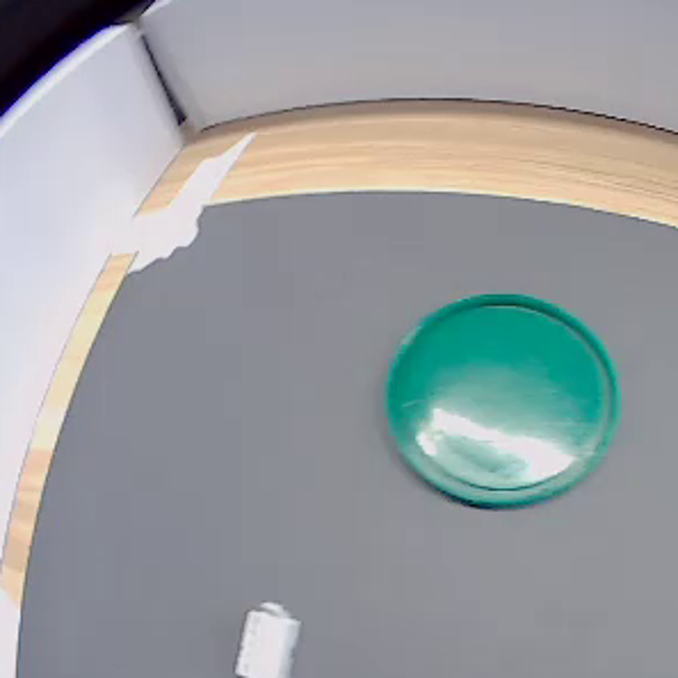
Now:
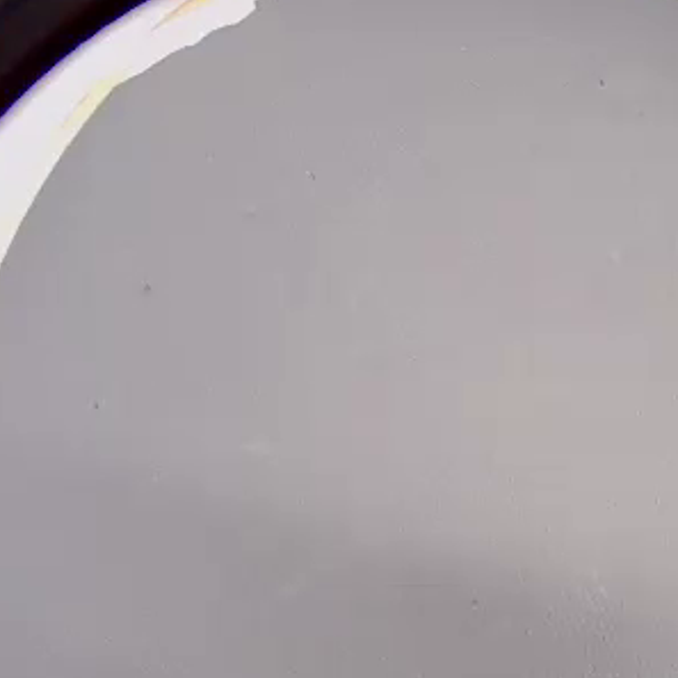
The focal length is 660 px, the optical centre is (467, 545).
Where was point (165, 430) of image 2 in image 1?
[176, 458]
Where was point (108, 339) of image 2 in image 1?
[151, 423]
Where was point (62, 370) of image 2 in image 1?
[129, 436]
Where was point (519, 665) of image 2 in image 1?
[288, 527]
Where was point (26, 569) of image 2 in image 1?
[106, 519]
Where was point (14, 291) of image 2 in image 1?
[93, 395]
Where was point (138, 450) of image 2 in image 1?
[165, 466]
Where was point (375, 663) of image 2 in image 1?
[242, 531]
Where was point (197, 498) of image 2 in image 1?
[187, 481]
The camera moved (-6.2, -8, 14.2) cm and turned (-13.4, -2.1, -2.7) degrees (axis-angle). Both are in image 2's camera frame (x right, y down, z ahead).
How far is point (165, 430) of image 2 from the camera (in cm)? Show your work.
Match in image 1: (176, 458)
Lens distortion: too large to triangulate
Depth by eye ≈ 8.8 cm
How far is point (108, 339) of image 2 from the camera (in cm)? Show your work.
Match in image 1: (151, 423)
Lens distortion: too large to triangulate
Depth by eye ≈ 8.9 cm
